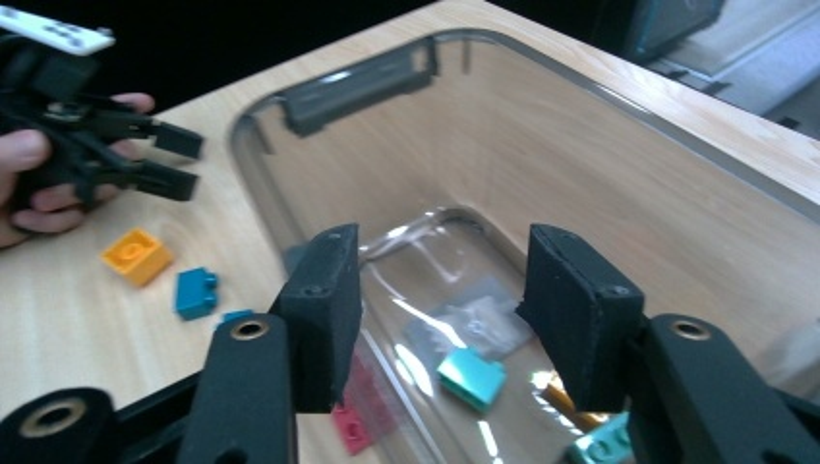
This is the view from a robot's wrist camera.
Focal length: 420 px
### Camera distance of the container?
201 millimeters.

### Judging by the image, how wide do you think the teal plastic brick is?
32 millimeters.

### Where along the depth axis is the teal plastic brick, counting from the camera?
227 millimeters.

